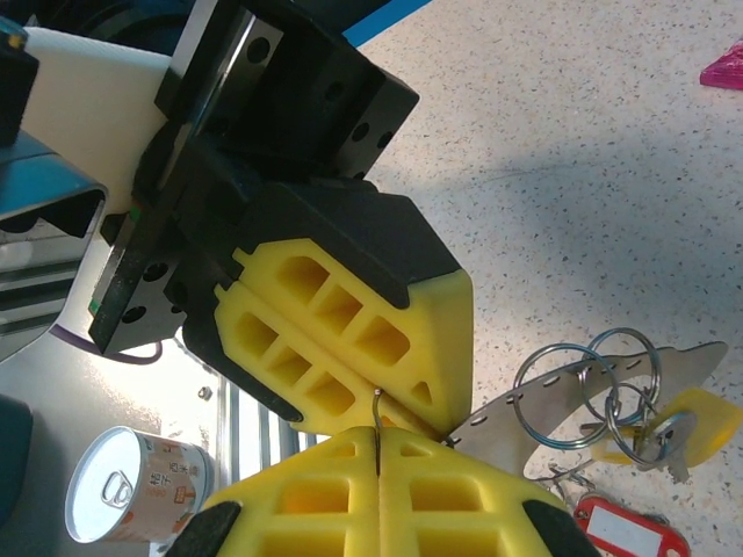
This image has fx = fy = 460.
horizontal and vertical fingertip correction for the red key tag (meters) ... right 0.118, then down 0.134
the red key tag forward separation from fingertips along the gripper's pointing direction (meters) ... 0.076
